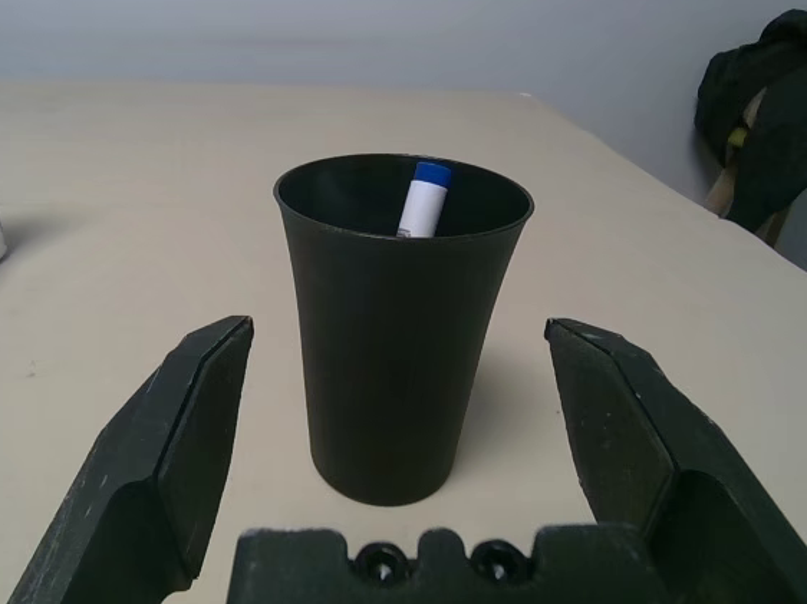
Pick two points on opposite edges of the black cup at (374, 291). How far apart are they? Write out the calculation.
True size ≈ 13.1 cm
Endpoints: (318, 471), (417, 156)
Apparent size = sqrt((417 - 318)^2 + (471 - 156)^2) = 330 px
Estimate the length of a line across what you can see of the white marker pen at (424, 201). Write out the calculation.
True size ≈ 1.3 cm
Endpoints: (407, 196), (442, 206)
Apparent size = sqrt((442 - 407)^2 + (206 - 196)^2) = 36 px
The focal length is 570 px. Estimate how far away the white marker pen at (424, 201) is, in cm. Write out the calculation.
Distance = focal length * true size / apparent size = 570 * 1.3 / 36 = 20.6 cm
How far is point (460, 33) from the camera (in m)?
1.18
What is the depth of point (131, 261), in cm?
39.5
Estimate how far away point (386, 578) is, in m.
0.06
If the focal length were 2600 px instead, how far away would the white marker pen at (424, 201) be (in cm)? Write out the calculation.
Distance = focal length * true size / apparent size = 2600 * 1.3 / 36 = 93.9 cm
